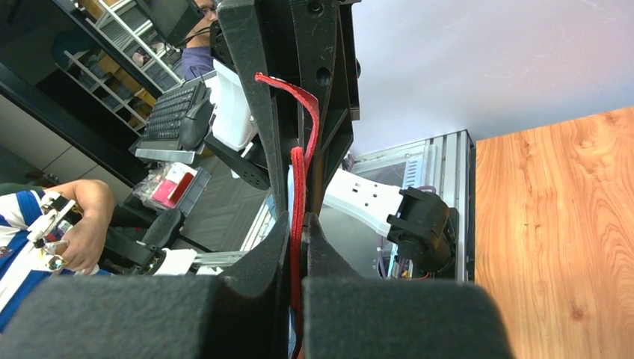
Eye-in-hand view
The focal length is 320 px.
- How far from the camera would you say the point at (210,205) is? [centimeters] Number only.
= 322.3
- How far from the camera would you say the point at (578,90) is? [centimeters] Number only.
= 55.3
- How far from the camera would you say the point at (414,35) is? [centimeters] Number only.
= 57.2
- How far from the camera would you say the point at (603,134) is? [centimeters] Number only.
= 50.7
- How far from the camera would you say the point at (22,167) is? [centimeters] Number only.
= 352.2
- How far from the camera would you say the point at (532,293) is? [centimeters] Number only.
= 42.1
